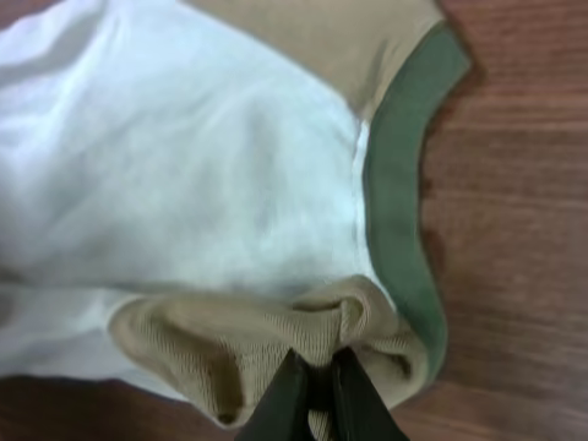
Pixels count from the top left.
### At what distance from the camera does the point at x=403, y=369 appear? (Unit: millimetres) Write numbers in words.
One hundred twenty-three millimetres.

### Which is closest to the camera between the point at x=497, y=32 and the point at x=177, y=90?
The point at x=497, y=32.

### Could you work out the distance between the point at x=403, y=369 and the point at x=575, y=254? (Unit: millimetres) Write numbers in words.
Sixty-two millimetres.

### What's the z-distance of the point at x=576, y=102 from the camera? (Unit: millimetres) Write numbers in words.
One hundred six millimetres.

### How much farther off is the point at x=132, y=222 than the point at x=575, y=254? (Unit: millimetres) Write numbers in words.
Sixty-four millimetres.

